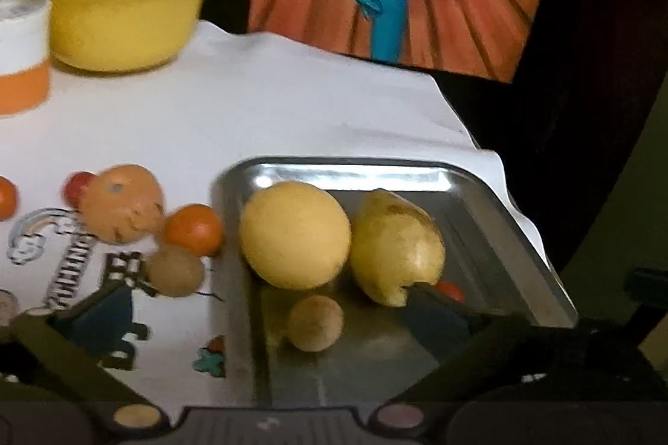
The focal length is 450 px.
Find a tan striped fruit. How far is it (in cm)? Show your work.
Position in the image: (123, 204)
Edges: (106, 169), (138, 241)
Size in the image = sqrt((138 - 106)^2 + (241 - 169)^2) = 79 px
True size ≈ 4.4 cm
Depth = focal length * true size / size in the image = 450 * 4.4 / 79 = 25.1 cm
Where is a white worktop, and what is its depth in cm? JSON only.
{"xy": [156, 133], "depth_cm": 35.5}
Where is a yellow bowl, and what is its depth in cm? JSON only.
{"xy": [129, 25], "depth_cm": 37.9}
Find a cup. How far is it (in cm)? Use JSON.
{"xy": [8, 58], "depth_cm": 31.3}
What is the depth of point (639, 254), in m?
0.596
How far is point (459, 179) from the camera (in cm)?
32.8
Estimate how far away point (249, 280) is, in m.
0.227
